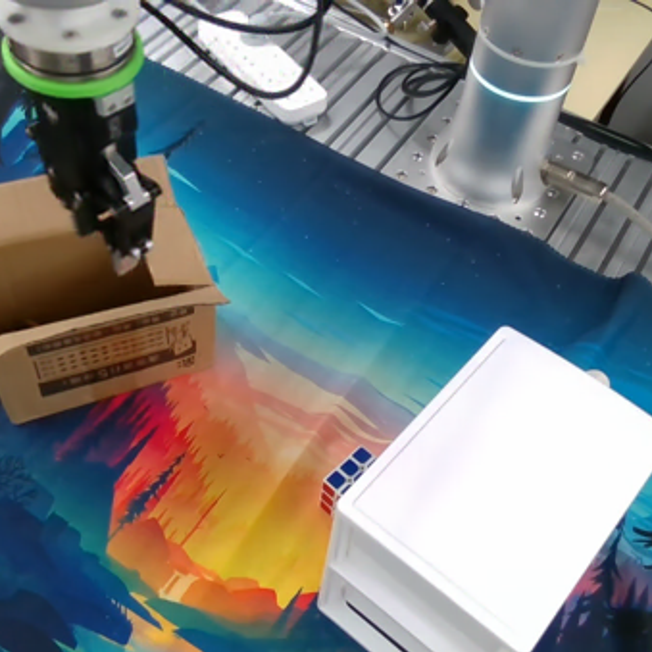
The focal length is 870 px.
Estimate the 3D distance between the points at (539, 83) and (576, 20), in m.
0.083
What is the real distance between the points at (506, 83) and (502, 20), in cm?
7.3
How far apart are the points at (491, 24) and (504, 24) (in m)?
0.023
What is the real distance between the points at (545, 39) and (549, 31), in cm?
1.0
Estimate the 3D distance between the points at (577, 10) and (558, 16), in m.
0.021
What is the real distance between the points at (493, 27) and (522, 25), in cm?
4.1
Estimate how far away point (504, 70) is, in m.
0.998
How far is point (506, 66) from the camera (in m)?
0.993
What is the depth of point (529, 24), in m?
0.945
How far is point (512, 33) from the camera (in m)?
0.962
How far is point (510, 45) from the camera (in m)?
0.973
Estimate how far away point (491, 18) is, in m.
0.979
